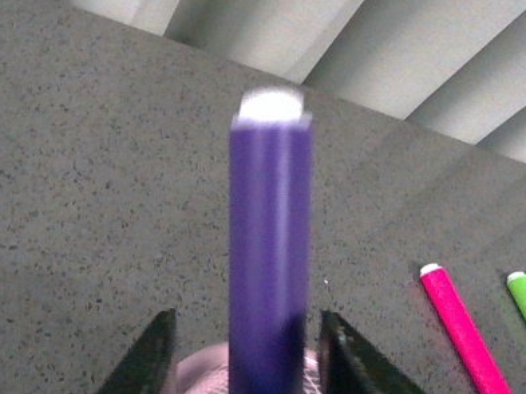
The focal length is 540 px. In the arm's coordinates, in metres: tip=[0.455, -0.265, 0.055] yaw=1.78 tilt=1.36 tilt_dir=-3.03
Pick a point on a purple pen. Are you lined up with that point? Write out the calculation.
Purple pen: at (272, 130)
Spot straight below the gripper: (240, 332)
Gap right in the image: about -0.012 m, after correcting for the viewing angle (in raw pixels, the point is right of the landing spot)
Gap up in the image: about 0.016 m
Image right, in the arm's axes = (cos(yaw), sin(yaw)) = (cos(1.78), sin(1.78)) = (-0.208, 0.978)
Image up, in the arm's axes = (-sin(yaw), cos(yaw)) = (-0.978, -0.208)
Move = gap right * image right + gap up * image up = -0.012 * (-0.208, 0.978) + 0.016 * (-0.978, -0.208) = (-0.013, -0.015) m
New position = tip + move = (0.455, -0.265) + (-0.013, -0.015) = (0.442, -0.280) m
Length of the move = sqrt((-0.013)^2 + (-0.015)^2) = 0.01985 m
Lined up (within 0.02 m)? 0.01985 < 0.02, so yes
